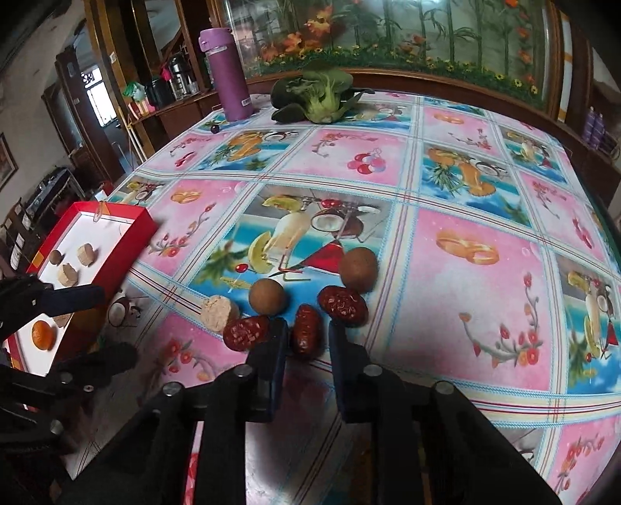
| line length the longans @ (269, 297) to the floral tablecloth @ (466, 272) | 129 millimeters |
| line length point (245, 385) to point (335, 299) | 69 millimeters |
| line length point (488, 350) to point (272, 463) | 133 millimeters |
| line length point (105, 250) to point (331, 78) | 380 millimeters |
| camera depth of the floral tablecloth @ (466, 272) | 137 millimeters |
